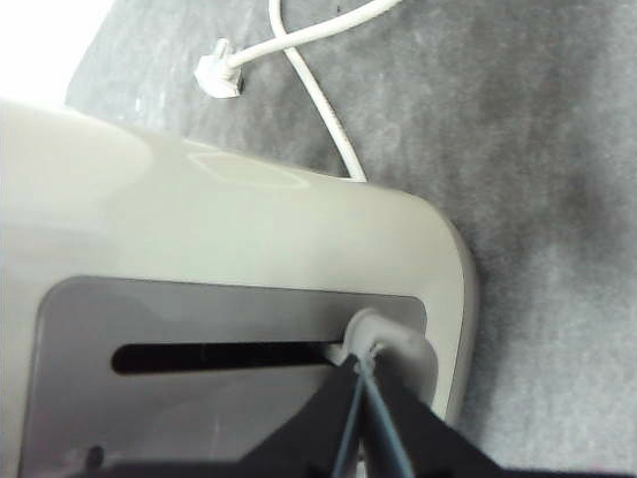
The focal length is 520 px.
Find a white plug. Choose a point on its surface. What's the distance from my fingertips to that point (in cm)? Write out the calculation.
Where the fingertips would meet: pixel (373, 364), depth ~ 13.4 cm
White plug: pixel (220, 78), depth ~ 39.4 cm
Forward = object depth - fingertip depth = 39.4 - 13.4 = 26.0 cm
Right of the fingertips ~ -11.6 cm
Down from the fingertips ~ -16.6 cm
Straight-line distance = sqrt(forward**2 + right**2 + down**2) = sqrt(26.0**2 + (-11.6)**2 + (-16.6)**2) = 33.0 cm
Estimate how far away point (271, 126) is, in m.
0.346
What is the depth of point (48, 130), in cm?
11.5
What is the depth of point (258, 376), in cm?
13.4
